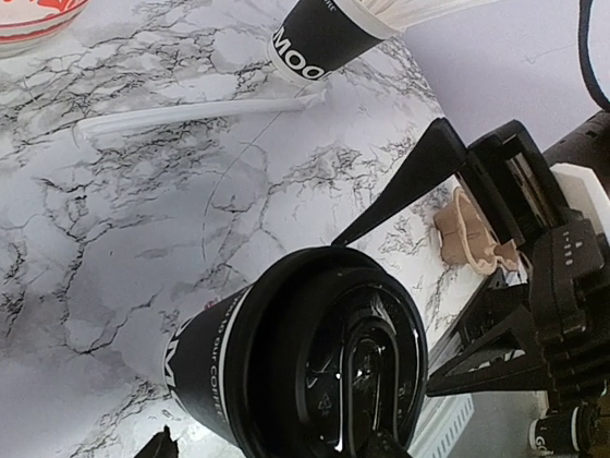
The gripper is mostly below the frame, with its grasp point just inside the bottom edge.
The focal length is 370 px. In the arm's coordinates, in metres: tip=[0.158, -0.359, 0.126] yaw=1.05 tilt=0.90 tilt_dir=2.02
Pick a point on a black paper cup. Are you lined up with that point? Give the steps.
Black paper cup: at (330, 28)
Going straight down, the gripper lands at: (258, 446)
Offset right in the picture ≈ 0.093 m
Offset up in the picture ≈ 0.270 m
Picture right, in the arm's axes = (cos(yaw), sin(yaw)) = (cos(1.05), sin(1.05)) = (0.498, 0.867)
Picture up, in the arm's axes = (-sin(yaw), cos(yaw)) = (-0.867, 0.498)
Move = offset right × picture right + offset up × picture up = 0.093 × (0.498, 0.867) + 0.270 × (-0.867, 0.498) = (-0.188, 0.215) m
Goal = tip + move = (0.158, -0.359) + (-0.188, 0.215) = (-0.030, -0.144) m
Distance to move = √((-0.188)² + 0.215²) = 0.286 m
Lined up (within 0.02 m)? 0.286 ≥ 0.02, so no
